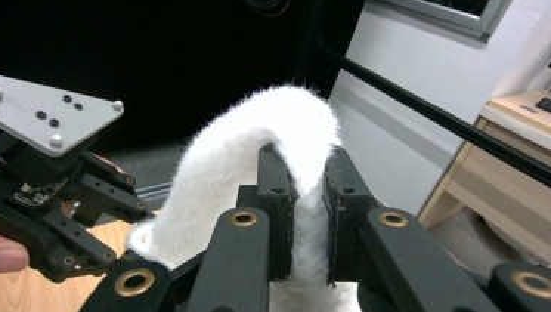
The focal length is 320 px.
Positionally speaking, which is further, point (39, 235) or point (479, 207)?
point (479, 207)

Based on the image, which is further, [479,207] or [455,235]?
[455,235]

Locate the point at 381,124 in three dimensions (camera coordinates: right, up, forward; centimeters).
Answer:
(50.9, 14.9, 153.7)

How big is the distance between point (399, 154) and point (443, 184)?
0.740 feet

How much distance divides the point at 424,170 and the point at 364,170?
0.329 metres

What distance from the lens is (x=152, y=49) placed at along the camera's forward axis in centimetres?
130.4

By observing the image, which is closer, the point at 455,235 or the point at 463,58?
the point at 463,58

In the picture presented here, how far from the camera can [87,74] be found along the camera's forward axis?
123.0cm

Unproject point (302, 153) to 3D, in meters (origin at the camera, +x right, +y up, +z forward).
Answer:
(0.008, 0.001, 0.102)

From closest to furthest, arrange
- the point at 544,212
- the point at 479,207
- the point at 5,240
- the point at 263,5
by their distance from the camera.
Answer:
1. the point at 5,240
2. the point at 544,212
3. the point at 479,207
4. the point at 263,5

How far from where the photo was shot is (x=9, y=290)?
0.413 m

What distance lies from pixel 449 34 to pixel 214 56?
98.1 centimetres

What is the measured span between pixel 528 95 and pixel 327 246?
1.626 meters

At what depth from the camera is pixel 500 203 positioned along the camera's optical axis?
1225mm

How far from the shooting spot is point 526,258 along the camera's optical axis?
160.6 centimetres

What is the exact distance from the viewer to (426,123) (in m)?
1.362

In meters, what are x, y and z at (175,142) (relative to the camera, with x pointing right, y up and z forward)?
(-0.541, 0.073, 1.726)

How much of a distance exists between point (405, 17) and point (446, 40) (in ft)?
0.678

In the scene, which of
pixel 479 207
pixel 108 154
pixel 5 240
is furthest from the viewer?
pixel 108 154

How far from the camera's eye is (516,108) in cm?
113.1

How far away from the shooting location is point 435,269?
0.055m

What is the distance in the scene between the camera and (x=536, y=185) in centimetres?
111.8

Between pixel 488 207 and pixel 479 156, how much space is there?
207 mm
